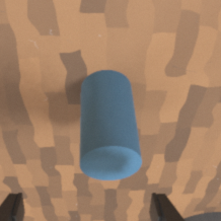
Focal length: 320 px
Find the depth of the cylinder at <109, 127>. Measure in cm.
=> The depth is 15.0 centimeters.
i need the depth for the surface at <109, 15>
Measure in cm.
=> The surface at <109, 15> sits about 15.4 centimeters away.
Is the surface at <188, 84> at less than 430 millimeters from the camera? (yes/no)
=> Yes
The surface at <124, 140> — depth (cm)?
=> I'd say 14.6 centimeters.
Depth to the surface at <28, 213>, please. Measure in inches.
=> Around 12.3 inches.
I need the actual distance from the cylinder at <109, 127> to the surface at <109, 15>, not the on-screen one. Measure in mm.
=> Approximately 56 millimeters.
